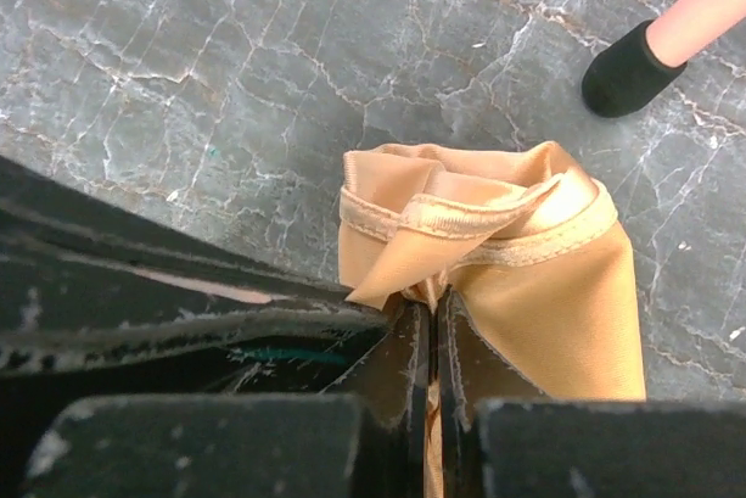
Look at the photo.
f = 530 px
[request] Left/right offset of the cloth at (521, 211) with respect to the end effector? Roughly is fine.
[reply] 2 cm right
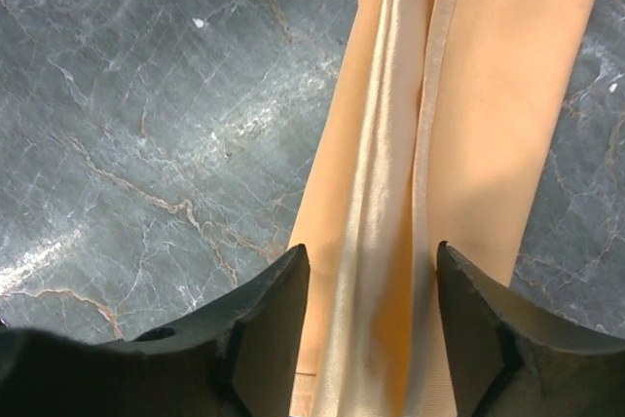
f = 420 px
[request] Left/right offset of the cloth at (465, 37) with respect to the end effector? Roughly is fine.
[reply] 4 cm right
